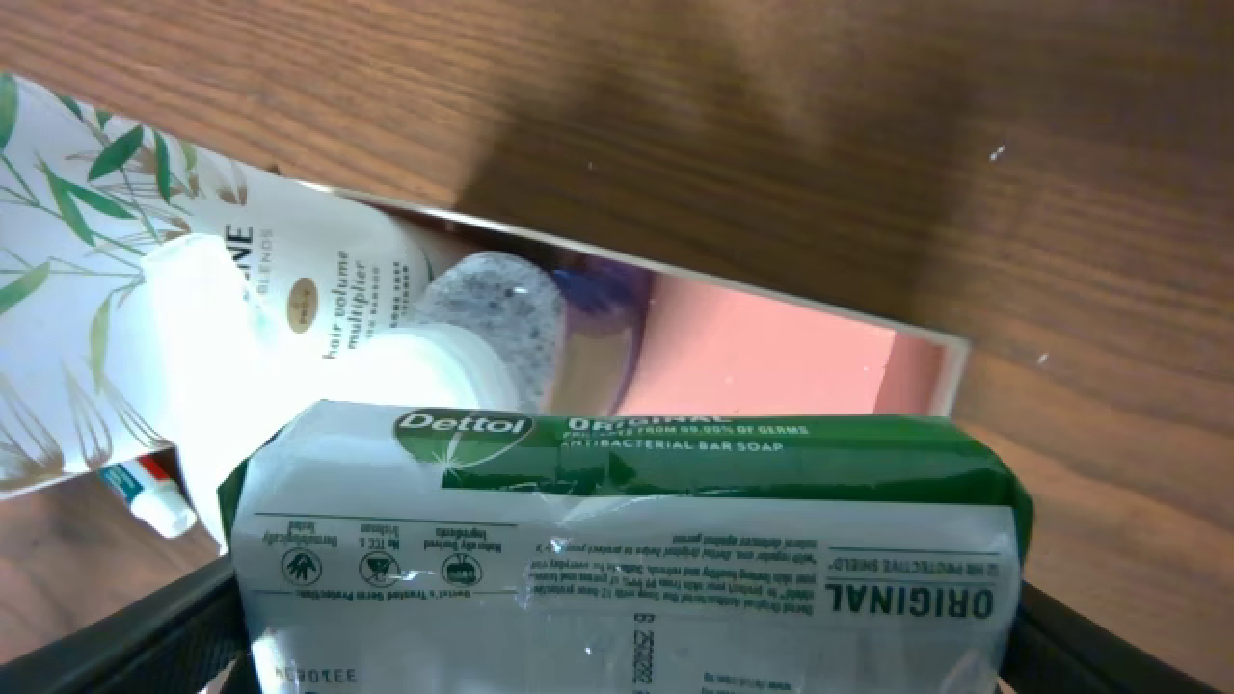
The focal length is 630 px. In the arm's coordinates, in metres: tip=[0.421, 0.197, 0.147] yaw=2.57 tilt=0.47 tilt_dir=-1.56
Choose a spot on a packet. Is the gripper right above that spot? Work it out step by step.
Packet: at (482, 550)
Where the gripper would land: (610, 573)
Offset right in the image ≈ -0.006 m
Offset up in the image ≈ 0.013 m
Image right, in the arm's axes = (cos(yaw), sin(yaw)) = (cos(2.57), sin(2.57)) = (-0.841, 0.541)
Image up, in the arm's axes = (-sin(yaw), cos(yaw)) = (-0.541, -0.841)
Move = offset right × image right + offset up × image up = -0.006 × (-0.841, 0.541) + 0.013 × (-0.541, -0.841) = (-0.002, -0.014) m
Target = tip + move = (0.421, 0.197) + (-0.002, -0.014) = (0.419, 0.183) m
Distance to move = √((-0.002)² + (-0.014)²) = 0.014 m
Lined up (within 0.02 m)? 0.014 < 0.02, so yes
